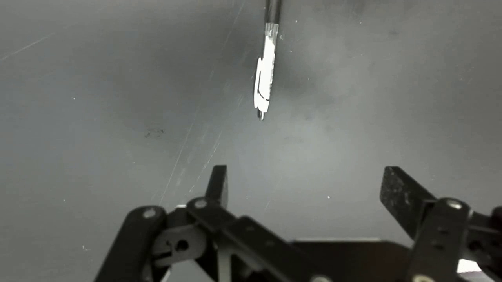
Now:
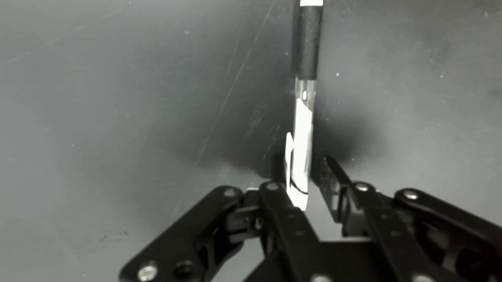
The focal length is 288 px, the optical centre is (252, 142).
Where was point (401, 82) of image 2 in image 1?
[335, 26]
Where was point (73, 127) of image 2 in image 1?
[131, 57]
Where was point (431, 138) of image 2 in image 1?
[357, 64]
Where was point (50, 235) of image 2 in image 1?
[113, 133]
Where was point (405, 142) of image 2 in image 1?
[340, 67]
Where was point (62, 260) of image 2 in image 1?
[119, 151]
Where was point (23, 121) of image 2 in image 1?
[100, 52]
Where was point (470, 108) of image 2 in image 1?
[379, 43]
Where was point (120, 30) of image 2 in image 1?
out of view
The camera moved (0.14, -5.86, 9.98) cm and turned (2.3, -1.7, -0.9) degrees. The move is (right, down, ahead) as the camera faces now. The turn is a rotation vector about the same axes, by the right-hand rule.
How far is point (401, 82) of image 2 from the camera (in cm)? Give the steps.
Match in image 1: (335, 26)
Lens distortion: small
With the camera's turn undone = (335, 26) rotated by (-2.3, 1.7, 0.9) degrees = (345, 40)
Parallax in x = 345 - 401 = -56 px
Pixels from centre = 345 - 252 = 93 px
Depth = (focal length * move right - pixels from centre * move ahead) / parallax = (288 * 0.14 - 93 * 9.98) / (-56) = (40.32 - 928.14) / (-56) = -887.82 / (-56) = 15.9 cm
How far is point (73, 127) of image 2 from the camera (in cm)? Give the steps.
Match in image 1: (131, 57)
Lens distortion: small
With the camera's turn undone = (131, 57) rotated by (-2.3, 1.7, 0.9) degrees = (143, 69)
Parallax in x = 143 - 73 = 70 px
Pixels from centre = 143 - 252 = -109 px
Depth = (focal length * move right - pixels from centre * move ahead) / parallax = (288 * 0.14 - (-109) * 9.98) / 70 = (40.32 - (-1087.82)) / 70 = 1128.14 / 70 = 16.1 cm
